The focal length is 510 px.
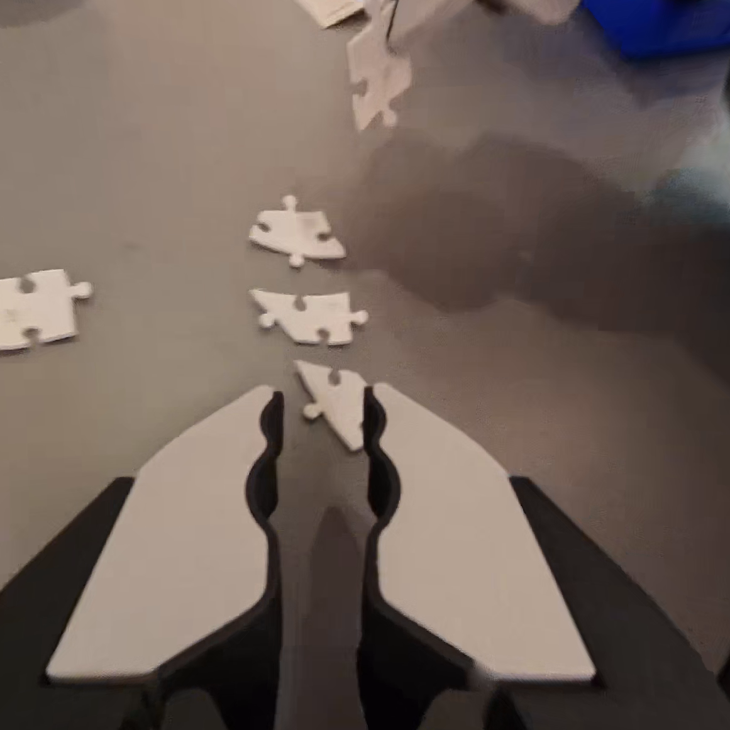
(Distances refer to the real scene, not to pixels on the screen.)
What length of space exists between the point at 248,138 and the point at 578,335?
18.0 cm

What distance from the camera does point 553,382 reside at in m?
0.236

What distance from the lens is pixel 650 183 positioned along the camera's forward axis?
1.086 ft

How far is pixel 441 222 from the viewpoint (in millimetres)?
259

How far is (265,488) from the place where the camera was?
0.098 metres

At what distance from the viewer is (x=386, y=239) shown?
242 mm

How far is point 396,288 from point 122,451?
5.22 inches

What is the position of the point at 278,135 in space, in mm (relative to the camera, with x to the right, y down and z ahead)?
(-41, -105, 251)

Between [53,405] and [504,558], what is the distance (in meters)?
0.152

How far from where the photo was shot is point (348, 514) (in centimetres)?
17.7

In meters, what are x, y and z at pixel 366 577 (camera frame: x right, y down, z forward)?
(0.000, 0.032, 0.072)

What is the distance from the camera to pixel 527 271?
0.263 meters

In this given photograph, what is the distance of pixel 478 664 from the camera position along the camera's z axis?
0.196 ft

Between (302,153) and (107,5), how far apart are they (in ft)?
0.375

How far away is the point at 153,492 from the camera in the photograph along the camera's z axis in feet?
0.281

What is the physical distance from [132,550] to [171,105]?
0.224 m

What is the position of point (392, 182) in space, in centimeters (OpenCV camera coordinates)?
(1.2, -8.6, 26.1)
